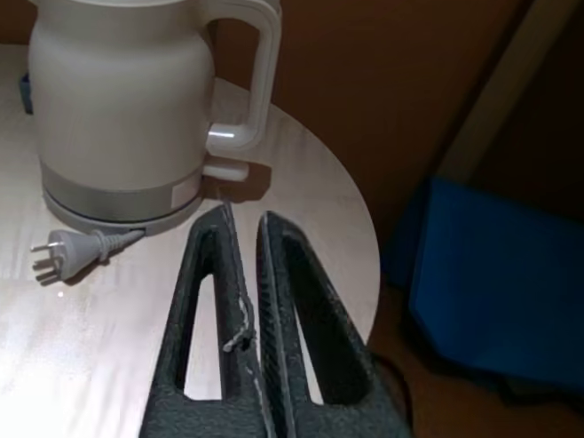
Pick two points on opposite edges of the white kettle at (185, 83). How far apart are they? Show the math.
Real size ≈ 16.7 cm
Edges: (32, 92), (273, 79)
Size in the image = √((273 - 32)² + (92 - 79)²) = 241 px
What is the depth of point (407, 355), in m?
0.75
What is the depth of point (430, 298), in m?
0.71
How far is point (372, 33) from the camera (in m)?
0.65
